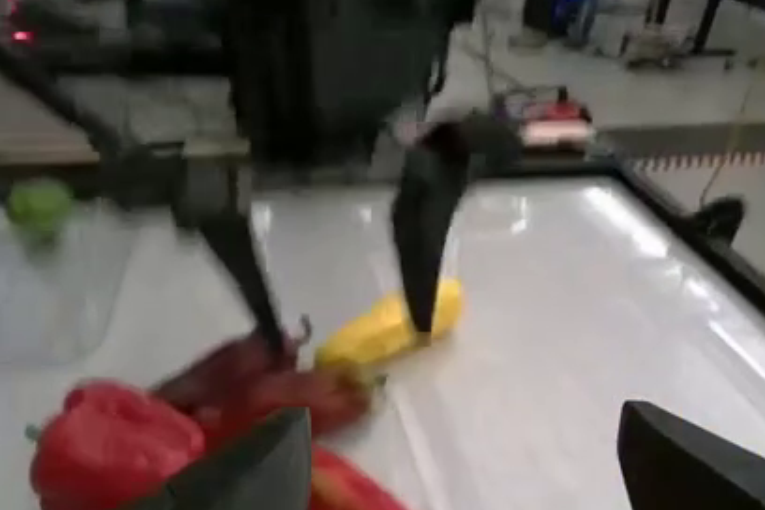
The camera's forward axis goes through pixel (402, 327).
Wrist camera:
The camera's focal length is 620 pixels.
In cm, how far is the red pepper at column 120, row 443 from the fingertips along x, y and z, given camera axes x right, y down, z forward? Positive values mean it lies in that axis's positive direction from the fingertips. (-15.7, 3.8, 19.4)
